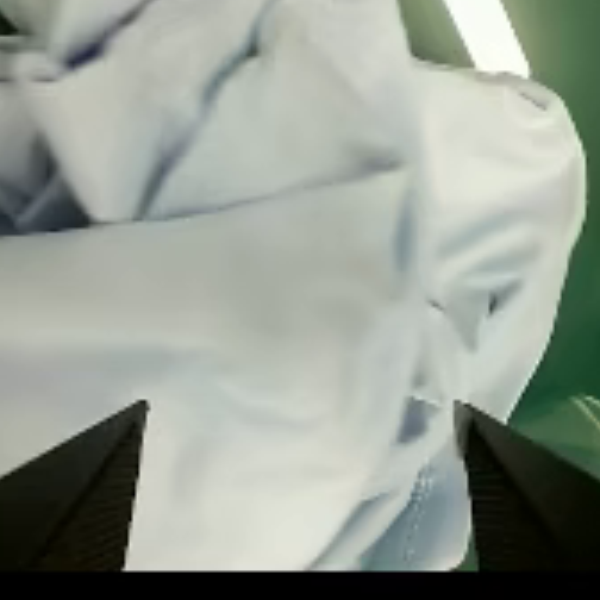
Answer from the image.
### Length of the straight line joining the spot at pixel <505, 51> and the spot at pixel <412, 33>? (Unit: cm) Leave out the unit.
4.6

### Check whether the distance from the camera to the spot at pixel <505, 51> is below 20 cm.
Nope.

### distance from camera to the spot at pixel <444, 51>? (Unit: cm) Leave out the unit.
33.6

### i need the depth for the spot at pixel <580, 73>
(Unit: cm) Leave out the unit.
36.8

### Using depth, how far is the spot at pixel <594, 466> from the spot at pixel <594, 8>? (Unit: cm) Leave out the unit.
21.4

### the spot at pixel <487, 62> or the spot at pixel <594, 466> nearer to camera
spot at pixel <487, 62>

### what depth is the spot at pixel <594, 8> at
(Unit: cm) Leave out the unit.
36.5

